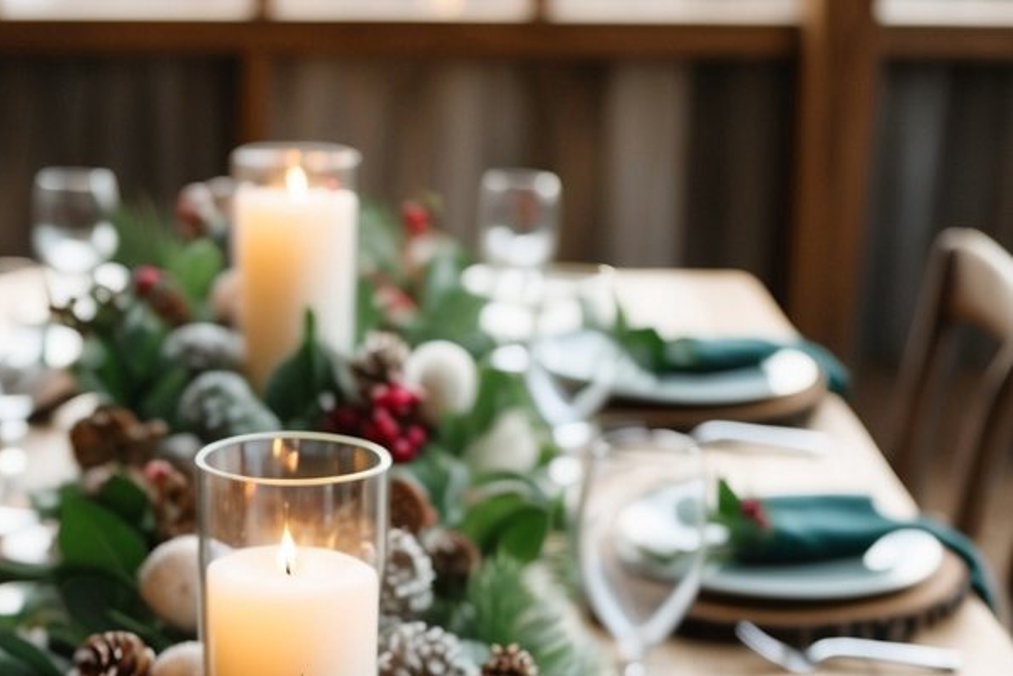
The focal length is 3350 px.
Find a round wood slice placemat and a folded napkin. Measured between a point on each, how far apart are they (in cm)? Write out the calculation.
Round wood slice placemat: pixel (842, 612), depth ≈ 232.8 cm
Folded napkin: pixel (829, 532), depth ≈ 239.8 cm
Offset in the image plane ≈ 5.7 cm
Depth offset = 239.8 - 232.8 = 7.0 cm
Distance = √(offset in the image plane² + depth offset²) = √(5.7² + 7.0²) = 9.0 cm
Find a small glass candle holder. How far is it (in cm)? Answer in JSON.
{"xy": [290, 588], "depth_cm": 166.2}
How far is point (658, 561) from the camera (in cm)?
204.3
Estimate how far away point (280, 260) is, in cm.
244.0
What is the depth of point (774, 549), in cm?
239.3
